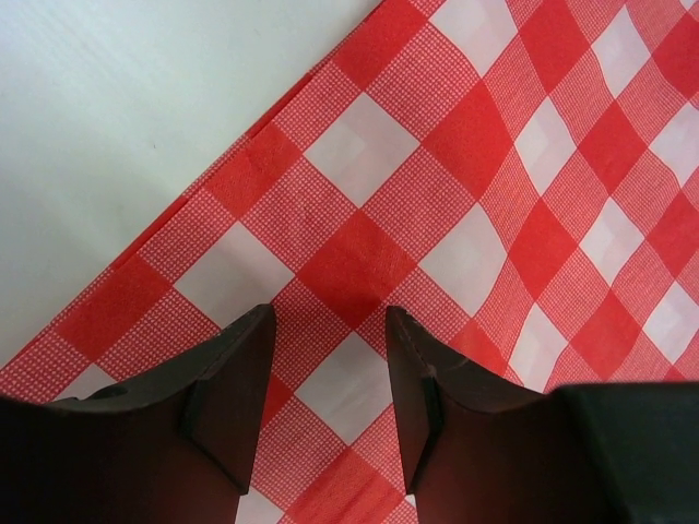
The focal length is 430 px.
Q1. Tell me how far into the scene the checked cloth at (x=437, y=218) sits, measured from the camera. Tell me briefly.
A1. The distance from the camera to the checked cloth at (x=437, y=218) is 6.1 inches.

